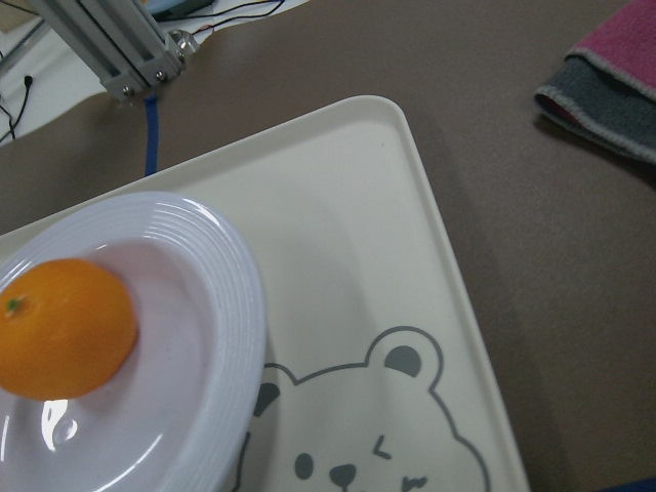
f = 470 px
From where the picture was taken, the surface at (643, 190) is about 9.2in away.
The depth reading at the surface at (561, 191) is 9.7in.
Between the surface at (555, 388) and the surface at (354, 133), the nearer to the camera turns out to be the surface at (555, 388).
